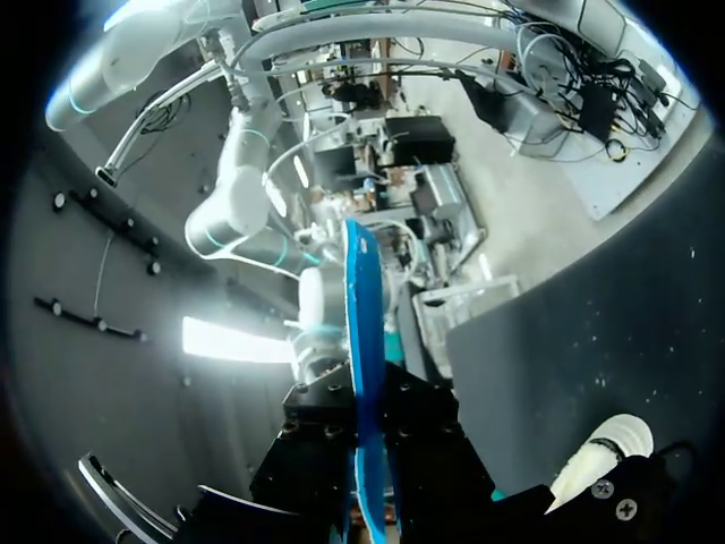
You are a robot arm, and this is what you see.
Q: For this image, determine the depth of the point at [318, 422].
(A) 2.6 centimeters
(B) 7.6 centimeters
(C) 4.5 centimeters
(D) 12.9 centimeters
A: (B) 7.6 centimeters
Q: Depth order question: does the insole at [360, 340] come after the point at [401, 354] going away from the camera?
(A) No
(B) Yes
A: (A) No
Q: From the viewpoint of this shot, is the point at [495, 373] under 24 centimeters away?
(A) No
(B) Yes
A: (A) No
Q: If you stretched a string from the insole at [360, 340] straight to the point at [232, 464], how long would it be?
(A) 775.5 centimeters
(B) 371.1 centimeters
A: (B) 371.1 centimeters
